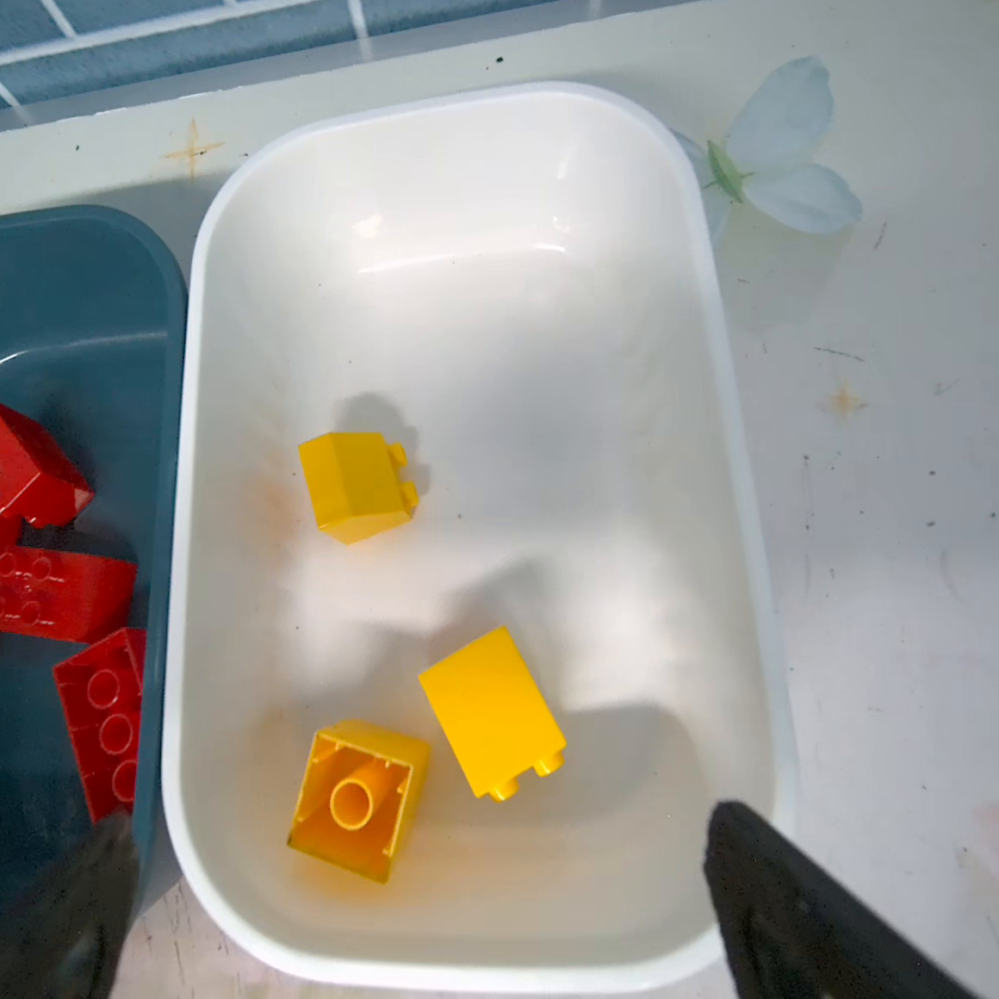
To crop the yellow brick near (363, 501) out of the photo while keeping the small yellow lego near (484, 695), which edge should you trim from: top or bottom?
=> Top.
With y growing downward, would a filter keeping objects whose y is greater than the y of the yellow brick near (363, 501) keep the small yellow lego near (484, 695)?
=> Yes.
